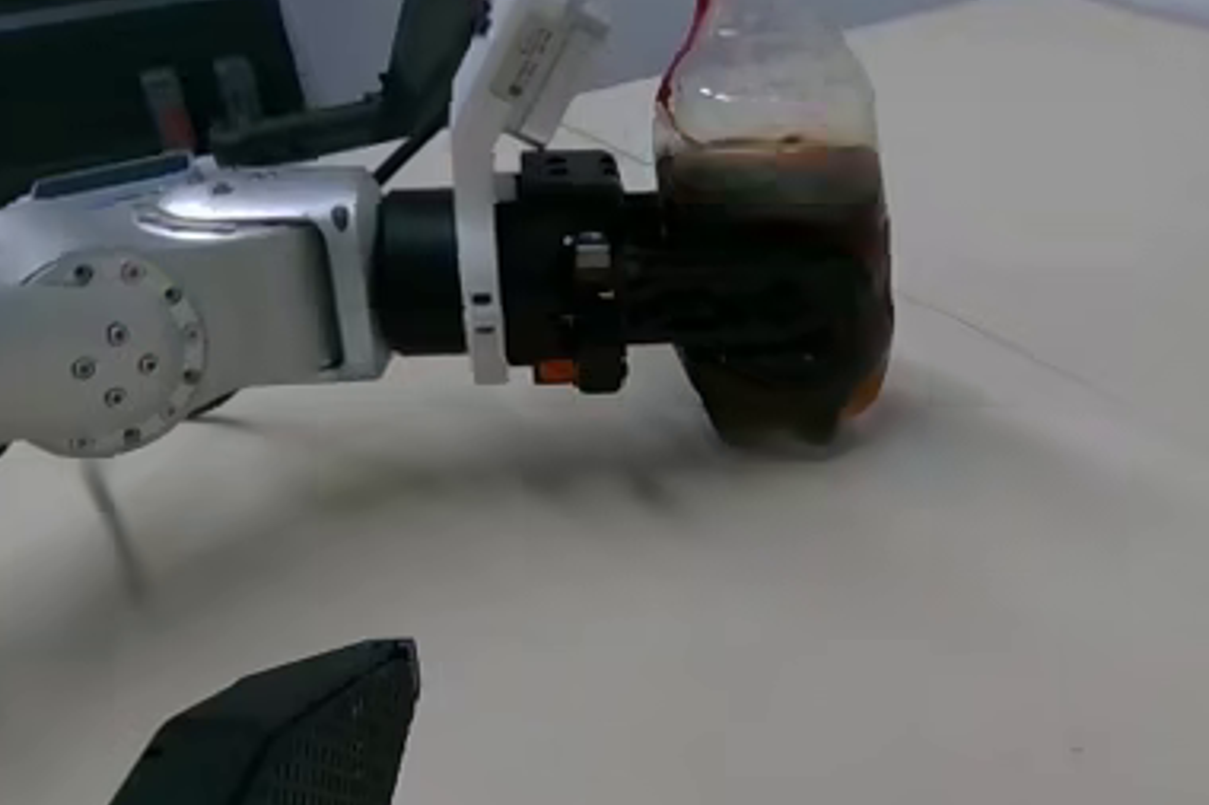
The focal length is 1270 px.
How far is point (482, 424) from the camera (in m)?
0.435
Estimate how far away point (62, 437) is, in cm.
34.4
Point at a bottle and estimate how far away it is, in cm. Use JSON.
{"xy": [765, 100], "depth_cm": 36.6}
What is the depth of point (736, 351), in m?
0.387
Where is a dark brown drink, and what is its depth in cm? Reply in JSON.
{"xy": [777, 195], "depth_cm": 37.0}
